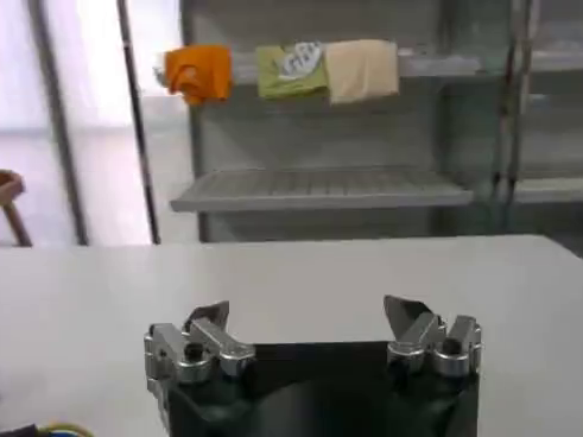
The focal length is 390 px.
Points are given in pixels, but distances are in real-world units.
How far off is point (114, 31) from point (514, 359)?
185.0cm

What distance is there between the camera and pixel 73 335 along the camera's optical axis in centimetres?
41.1

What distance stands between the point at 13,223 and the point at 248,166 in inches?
37.65

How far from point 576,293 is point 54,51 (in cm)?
201.8

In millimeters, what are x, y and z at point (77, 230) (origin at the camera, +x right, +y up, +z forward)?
(-1033, -61, 1911)

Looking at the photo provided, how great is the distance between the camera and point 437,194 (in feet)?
3.748

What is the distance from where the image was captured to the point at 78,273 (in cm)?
56.2

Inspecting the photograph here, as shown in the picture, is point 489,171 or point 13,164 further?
point 13,164

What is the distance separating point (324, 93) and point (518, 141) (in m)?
0.522

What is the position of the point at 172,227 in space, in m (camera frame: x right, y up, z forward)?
(-0.484, -0.037, 1.613)

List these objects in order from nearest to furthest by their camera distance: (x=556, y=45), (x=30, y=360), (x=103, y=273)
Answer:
(x=30, y=360) < (x=103, y=273) < (x=556, y=45)

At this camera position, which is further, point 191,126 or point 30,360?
point 191,126

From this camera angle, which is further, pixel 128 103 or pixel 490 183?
pixel 128 103

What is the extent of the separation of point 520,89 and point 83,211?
72.68 inches

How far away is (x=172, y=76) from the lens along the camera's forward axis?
1094 millimetres

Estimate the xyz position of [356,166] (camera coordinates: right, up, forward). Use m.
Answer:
(0.250, 0.196, 1.503)

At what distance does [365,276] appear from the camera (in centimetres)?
51.0

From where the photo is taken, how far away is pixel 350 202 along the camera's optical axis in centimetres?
115.2

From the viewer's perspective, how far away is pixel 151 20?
1619 millimetres

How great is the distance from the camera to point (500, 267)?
1.692ft

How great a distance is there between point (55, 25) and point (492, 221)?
185.6 centimetres

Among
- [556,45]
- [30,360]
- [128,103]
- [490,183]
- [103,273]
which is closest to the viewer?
[30,360]

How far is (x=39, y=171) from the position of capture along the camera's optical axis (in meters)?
1.875
